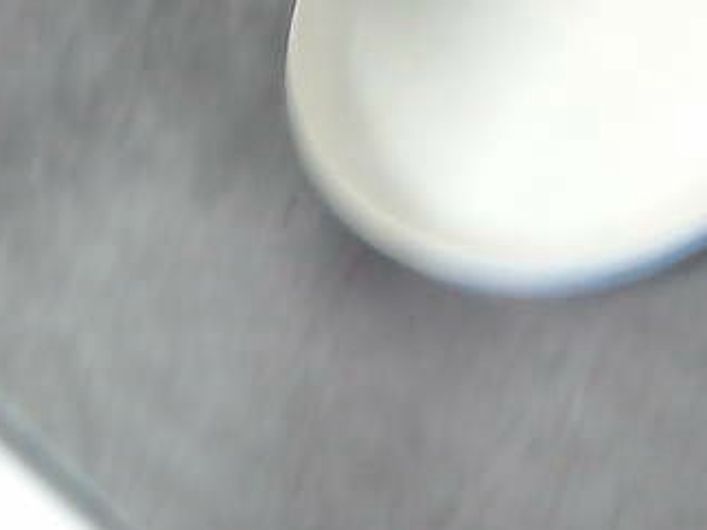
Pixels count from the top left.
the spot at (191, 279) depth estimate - 43 centimeters
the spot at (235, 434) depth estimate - 39 centimeters
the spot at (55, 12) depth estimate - 53 centimeters
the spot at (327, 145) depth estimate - 40 centimeters
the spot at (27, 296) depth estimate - 47 centimeters
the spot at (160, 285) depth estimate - 44 centimeters
